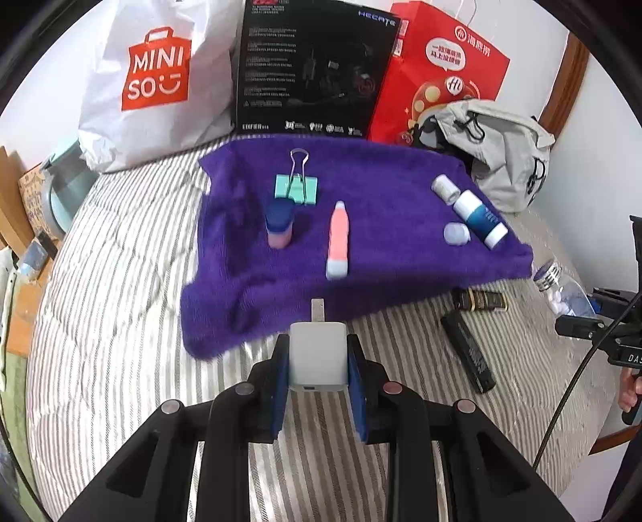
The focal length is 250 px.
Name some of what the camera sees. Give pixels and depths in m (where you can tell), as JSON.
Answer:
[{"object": "red paper bag", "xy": [441, 72]}, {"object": "blue-and-white bottle", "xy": [480, 219], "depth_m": 0.248}, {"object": "purple towel", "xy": [381, 193], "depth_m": 0.272}, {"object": "white USB charger plug", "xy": [318, 357], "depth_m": 0.100}, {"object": "black Edifier box", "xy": [309, 68], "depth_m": 0.246}, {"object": "black rectangular stick", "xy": [468, 349], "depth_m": 0.170}]

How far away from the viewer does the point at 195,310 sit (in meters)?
0.122

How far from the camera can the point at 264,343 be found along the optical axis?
0.537 ft

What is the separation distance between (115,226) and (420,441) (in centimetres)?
30.6

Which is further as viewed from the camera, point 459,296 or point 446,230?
point 446,230

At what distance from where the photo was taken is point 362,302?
0.560 feet

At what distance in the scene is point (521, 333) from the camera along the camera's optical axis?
200 millimetres

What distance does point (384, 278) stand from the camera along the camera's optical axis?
16.3cm

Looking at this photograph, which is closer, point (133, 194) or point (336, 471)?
point (336, 471)

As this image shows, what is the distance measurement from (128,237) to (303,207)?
184 millimetres

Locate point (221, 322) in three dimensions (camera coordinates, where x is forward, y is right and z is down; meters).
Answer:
(0.131, -0.054, 0.025)

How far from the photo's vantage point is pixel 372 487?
0.374 feet

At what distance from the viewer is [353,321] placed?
0.182 meters

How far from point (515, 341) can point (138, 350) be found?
1.138ft

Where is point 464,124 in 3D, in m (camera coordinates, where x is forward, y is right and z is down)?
(0.259, 0.214, -0.225)

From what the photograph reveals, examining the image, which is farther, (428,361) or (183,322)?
(428,361)

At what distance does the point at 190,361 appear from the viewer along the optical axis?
0.480 ft

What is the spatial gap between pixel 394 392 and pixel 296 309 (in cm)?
9.4
